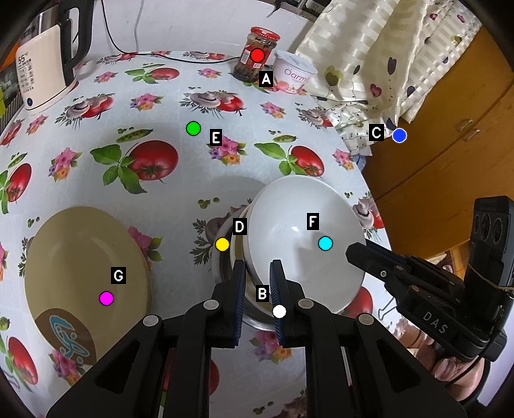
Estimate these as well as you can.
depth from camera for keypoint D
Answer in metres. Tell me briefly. Roughly 0.172 meters.
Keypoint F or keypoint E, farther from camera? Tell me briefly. Keypoint E is the farther one.
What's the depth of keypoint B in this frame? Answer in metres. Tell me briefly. That's 0.076 meters.
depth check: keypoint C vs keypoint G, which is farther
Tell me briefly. It would be keypoint C.
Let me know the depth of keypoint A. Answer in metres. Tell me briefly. It's 0.315 meters away.
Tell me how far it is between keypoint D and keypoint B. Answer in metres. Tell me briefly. approx 0.105 meters
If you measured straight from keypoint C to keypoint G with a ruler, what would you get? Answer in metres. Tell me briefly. Just about 1.162 meters.
